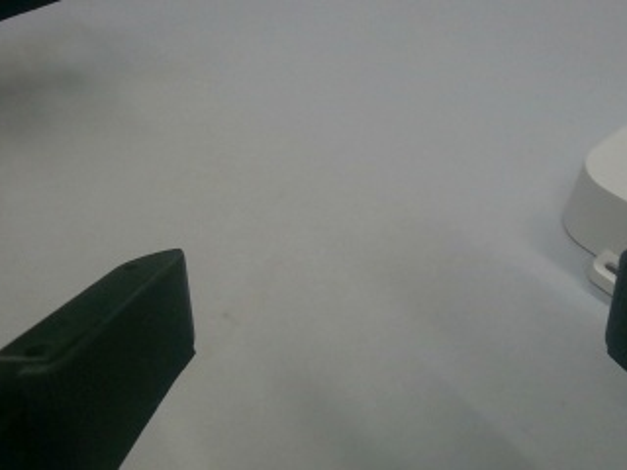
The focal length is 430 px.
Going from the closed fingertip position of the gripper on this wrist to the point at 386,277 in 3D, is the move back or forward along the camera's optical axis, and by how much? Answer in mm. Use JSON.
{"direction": "forward", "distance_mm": 57}

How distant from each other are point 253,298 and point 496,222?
0.106 m

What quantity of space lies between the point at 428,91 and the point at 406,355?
167 millimetres

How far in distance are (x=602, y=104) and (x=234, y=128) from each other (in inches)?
8.05

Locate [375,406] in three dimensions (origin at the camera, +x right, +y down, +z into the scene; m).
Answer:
(0.020, 0.055, 0.136)

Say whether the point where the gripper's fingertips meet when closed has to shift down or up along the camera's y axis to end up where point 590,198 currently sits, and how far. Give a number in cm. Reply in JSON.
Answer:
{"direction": "up", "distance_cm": 1.9}

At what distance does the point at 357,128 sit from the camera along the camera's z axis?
237mm

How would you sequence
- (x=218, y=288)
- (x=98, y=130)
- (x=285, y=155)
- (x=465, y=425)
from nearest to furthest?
(x=465, y=425), (x=218, y=288), (x=285, y=155), (x=98, y=130)

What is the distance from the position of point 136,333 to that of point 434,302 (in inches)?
4.38

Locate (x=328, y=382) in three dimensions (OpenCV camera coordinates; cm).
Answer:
(0.5, 5.0, 14.5)

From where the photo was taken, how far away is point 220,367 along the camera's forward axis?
0.157 metres

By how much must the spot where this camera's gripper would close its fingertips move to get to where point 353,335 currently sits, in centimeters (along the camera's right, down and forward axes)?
(-0.4, 3.0, 4.3)

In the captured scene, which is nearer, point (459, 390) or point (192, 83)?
point (459, 390)

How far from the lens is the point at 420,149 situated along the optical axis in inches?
8.42

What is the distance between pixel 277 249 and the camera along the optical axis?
18.9 cm

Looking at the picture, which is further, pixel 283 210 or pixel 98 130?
pixel 98 130

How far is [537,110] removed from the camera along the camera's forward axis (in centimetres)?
21.5

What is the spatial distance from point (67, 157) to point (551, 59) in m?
0.301

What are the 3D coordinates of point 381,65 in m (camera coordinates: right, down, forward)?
(0.045, -0.112, 0.277)

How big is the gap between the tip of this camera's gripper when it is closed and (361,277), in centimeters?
6.0

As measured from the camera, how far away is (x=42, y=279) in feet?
0.674

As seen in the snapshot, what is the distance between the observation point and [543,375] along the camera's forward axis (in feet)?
0.427

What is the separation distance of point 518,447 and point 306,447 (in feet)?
0.208

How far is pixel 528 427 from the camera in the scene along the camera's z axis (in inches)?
4.79

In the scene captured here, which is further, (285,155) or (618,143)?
(285,155)

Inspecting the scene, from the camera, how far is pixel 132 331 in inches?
2.86

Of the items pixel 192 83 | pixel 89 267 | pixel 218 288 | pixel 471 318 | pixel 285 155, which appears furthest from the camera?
pixel 192 83
